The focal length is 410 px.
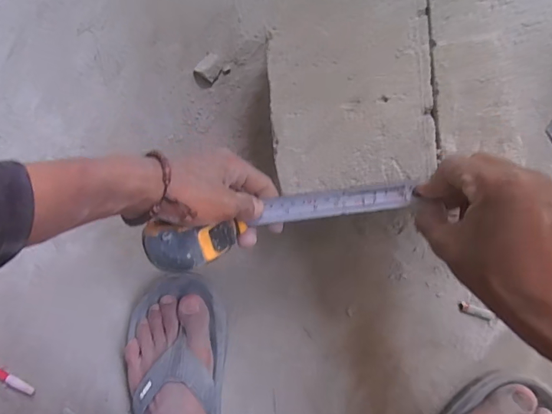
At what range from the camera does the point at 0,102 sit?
19.41 inches

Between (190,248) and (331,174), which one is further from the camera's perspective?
(331,174)

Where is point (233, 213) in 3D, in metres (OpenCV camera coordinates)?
(-0.033, 0.005, 0.313)

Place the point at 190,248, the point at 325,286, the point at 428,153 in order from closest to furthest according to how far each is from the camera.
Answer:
the point at 190,248
the point at 428,153
the point at 325,286

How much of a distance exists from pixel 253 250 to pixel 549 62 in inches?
14.47

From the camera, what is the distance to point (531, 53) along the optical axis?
441 millimetres

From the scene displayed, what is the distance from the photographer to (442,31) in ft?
1.159

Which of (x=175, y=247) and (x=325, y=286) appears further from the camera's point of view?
(x=325, y=286)

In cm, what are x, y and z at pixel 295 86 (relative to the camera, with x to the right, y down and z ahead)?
(1.7, -10.6, 36.2)

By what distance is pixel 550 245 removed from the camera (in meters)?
0.262

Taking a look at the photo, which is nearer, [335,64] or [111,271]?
[335,64]

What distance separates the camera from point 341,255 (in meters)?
0.455

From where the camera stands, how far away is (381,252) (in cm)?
45.3

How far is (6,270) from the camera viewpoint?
1.555 feet

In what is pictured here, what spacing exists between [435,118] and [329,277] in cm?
19.8

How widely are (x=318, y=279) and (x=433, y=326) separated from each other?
5.24 inches

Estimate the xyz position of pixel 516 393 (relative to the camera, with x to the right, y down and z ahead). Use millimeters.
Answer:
(237, 184, 418)

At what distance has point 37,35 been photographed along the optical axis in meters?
0.493

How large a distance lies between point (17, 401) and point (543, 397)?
0.579 m

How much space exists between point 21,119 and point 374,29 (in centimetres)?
42.2

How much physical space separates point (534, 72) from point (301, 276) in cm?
32.4

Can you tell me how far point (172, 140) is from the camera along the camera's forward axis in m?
0.473

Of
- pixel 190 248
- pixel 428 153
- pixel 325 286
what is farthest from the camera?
pixel 325 286
